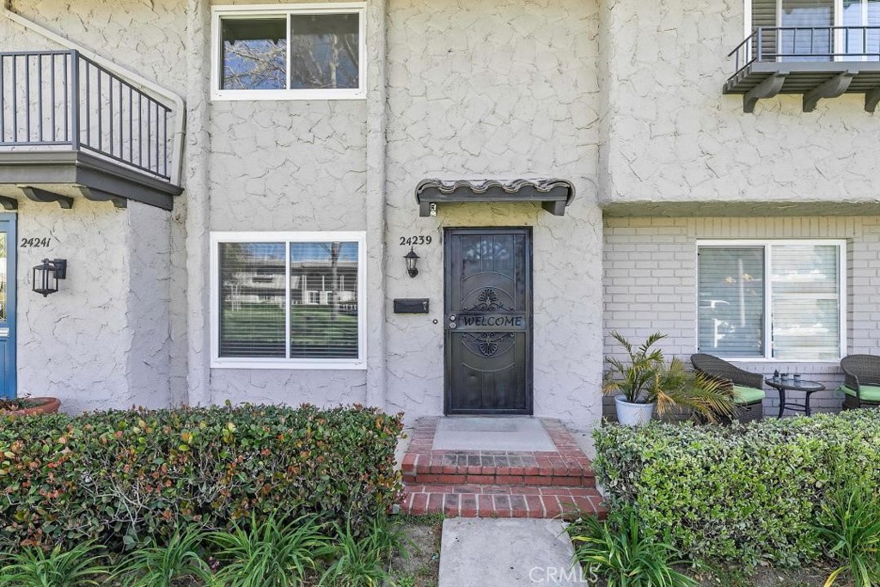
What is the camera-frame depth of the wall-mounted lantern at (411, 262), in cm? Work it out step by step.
Edges: (410, 248), (416, 276)
Real size across the line of sight ≈ 37.1 cm
Size in pixels = sqrt((416 - 410)^2 + (276 - 248)^2) = 29 px
Focal length ≈ 450 px
Distance from the camera = focal length * real size / size in pixels = 450 * 37.1 / 29 = 575.7 cm
